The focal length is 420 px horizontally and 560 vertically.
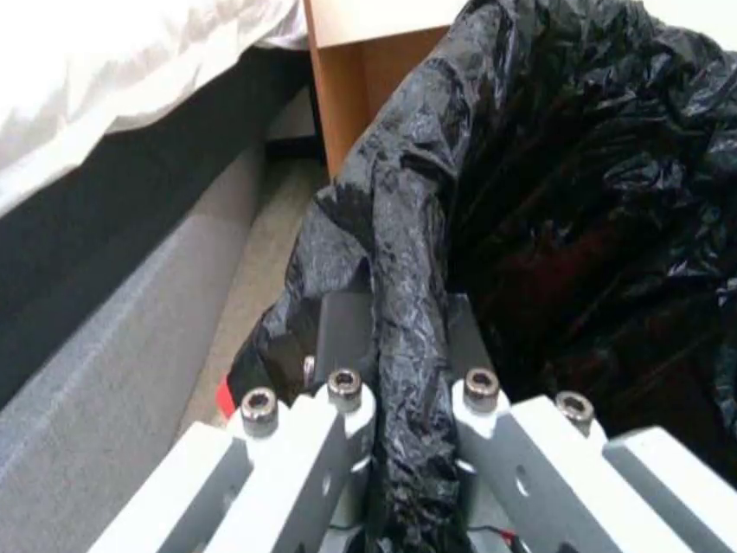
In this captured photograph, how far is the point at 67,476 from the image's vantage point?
1.201 ft

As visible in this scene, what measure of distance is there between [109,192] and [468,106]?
424 mm

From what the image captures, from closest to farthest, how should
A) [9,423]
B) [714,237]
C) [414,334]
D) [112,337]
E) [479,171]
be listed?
[414,334], [479,171], [714,237], [9,423], [112,337]

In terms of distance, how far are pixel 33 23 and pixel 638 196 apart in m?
0.408

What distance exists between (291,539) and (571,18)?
0.160m

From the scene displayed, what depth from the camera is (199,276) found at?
63.2cm

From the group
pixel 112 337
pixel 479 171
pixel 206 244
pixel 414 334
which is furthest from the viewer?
pixel 206 244

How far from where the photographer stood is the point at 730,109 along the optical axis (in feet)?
0.560

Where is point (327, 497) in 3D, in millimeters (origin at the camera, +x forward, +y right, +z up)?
(83, -8, -33)

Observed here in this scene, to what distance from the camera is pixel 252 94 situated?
70.1cm

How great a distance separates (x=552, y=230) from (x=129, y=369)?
1.450ft

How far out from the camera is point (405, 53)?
3.280ft

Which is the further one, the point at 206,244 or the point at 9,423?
the point at 206,244

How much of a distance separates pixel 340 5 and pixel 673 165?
638mm

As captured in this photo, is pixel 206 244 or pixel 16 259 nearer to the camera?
pixel 16 259

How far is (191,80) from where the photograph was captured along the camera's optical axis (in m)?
0.492

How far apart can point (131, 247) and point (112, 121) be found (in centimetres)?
12.8

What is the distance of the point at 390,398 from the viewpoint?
0.097 meters

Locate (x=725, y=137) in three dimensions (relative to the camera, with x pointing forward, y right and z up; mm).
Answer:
(174, 144, 42)

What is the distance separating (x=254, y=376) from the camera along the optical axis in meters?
0.146

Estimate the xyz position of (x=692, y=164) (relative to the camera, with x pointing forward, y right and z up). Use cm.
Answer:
(18.1, 13.7, 3.5)

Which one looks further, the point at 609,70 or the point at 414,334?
the point at 609,70

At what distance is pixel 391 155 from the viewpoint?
5.09 inches
